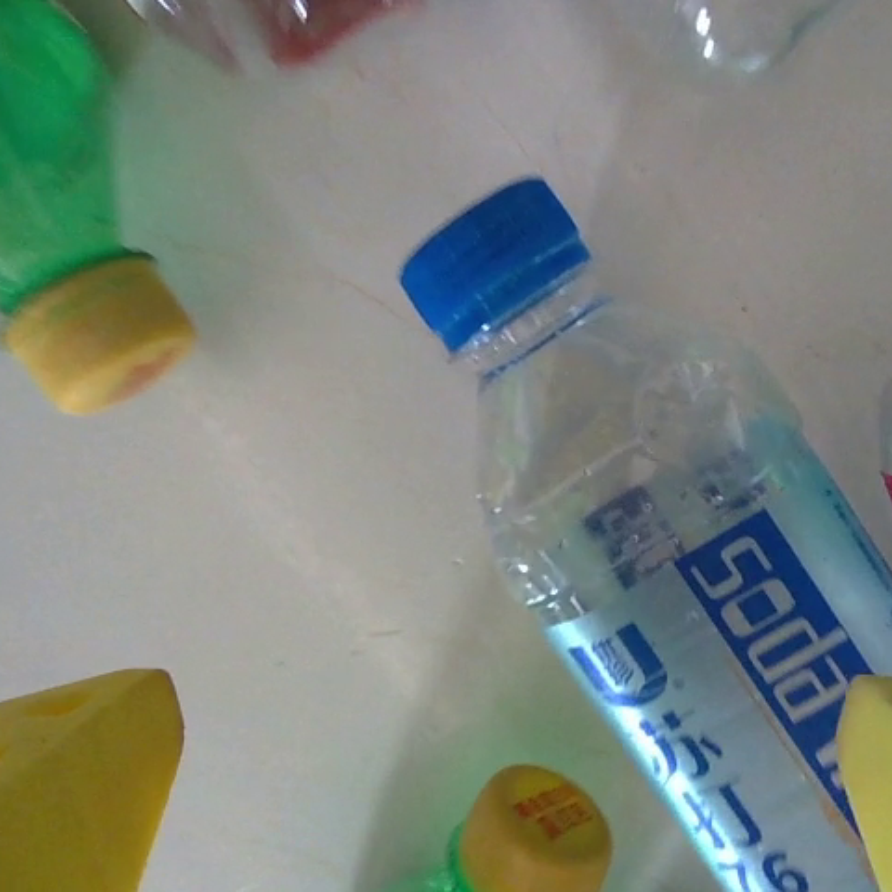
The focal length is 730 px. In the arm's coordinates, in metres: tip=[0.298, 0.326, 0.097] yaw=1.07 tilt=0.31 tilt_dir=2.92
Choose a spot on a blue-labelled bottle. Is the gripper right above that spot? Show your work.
Blue-labelled bottle: pixel (708, 614)
Spot straight below the gripper: (523, 629)
Error right in the picture ≈ 0.028 m
Error up in the picture ≈ 0.004 m
Picture right, in the arm's axes = (cos(yaw), sin(yaw)) = (cos(1.07), sin(1.07)) = (0.480, 0.877)
Picture up, in the arm's axes = (-sin(yaw), cos(yaw)) = (-0.877, 0.480)
Move = error right · picture right + error up · picture up = 0.028 · (0.480, 0.877) + 0.004 · (-0.877, 0.480) = (0.010, 0.026) m
Target = tip + move = (0.298, 0.326) + (0.010, 0.026) = (0.308, 0.352) m
Length of the move = √(0.010² + 0.026²) = 0.028 m
Lined up (within 0.02 m)? 0.028 ≥ 0.02, so no
